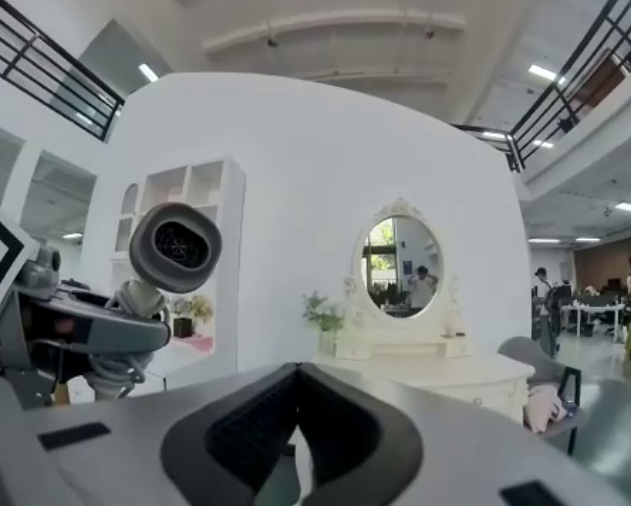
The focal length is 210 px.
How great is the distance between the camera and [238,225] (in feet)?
4.13

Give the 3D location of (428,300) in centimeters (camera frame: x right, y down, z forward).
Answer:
(61.5, 25.5, 109.6)

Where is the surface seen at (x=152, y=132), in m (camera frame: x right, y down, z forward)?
(-1.551, -1.182, 1.597)

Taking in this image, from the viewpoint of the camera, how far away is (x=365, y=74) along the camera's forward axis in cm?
390.3

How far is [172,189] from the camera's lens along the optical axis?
52.85 inches

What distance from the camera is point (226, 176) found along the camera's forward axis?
112.9 centimetres

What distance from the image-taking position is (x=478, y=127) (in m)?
2.78

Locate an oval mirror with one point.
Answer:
(397, 262)

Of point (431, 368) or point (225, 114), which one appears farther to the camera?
point (225, 114)

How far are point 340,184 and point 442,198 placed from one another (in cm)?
61.2

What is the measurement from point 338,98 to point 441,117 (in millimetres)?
4278

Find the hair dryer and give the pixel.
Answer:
[176, 248]

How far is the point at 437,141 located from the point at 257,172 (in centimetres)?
120.8

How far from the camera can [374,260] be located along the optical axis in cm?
116.7

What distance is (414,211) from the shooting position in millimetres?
1139

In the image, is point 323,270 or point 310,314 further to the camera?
point 323,270

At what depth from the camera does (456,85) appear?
11.560 feet

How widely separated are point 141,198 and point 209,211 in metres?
0.62

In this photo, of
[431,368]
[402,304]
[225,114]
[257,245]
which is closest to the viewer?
[431,368]
